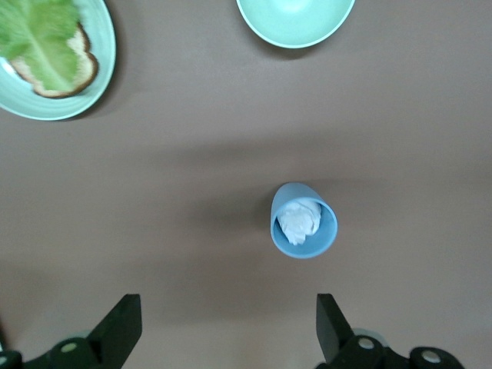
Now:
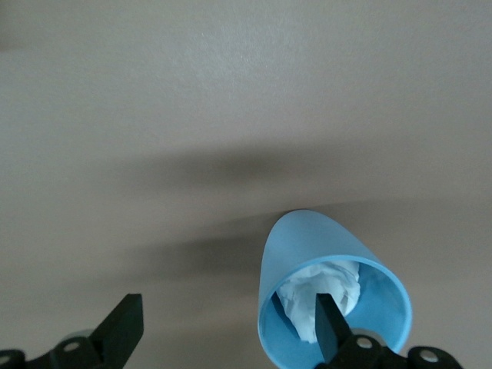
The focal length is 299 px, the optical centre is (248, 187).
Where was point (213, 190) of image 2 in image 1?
[245, 170]
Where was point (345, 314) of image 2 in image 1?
[312, 234]
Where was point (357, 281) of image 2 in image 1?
[319, 218]
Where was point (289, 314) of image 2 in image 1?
[284, 231]
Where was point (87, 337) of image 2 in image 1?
on the gripper
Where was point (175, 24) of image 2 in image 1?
[230, 81]
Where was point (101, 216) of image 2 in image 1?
[181, 182]
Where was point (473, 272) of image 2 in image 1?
[391, 223]
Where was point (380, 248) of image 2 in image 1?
[338, 207]
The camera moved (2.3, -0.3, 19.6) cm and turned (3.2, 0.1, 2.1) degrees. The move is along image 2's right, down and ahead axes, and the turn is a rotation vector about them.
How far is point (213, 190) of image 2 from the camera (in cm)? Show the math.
Match in image 1: (245, 170)
Lens distortion: small
With the camera's turn undone = (245, 170) rotated by (-3.2, -0.1, -2.1) degrees = (244, 187)
Parallax in x = 244 - 213 = 31 px
Pixels from centre = 244 - 248 = -4 px
Depth = (focal length * move right - pixels from centre * move ahead) / parallax = (299 * 2.3 - (-4) * 19.6) / 31 = (687.7 - (-78.4)) / 31 = 766.1 / 31 = 24.7 cm
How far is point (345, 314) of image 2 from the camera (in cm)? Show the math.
Match in image 1: (312, 234)
Lens distortion: small
With the camera's turn undone = (312, 234) rotated by (-3.2, -0.1, -2.1) degrees = (314, 249)
Parallax in y = 249 - 314 = -65 px
Pixels from centre = 249 - 187 = 62 px
Depth = (focal length * move down - pixels from centre * move ahead) / parallax = (299 * (-0.3) - 62 * 19.6) / (-65) = (-89.7 - 1215.2) / (-65) = -1304.9 / (-65) = 20.1 cm
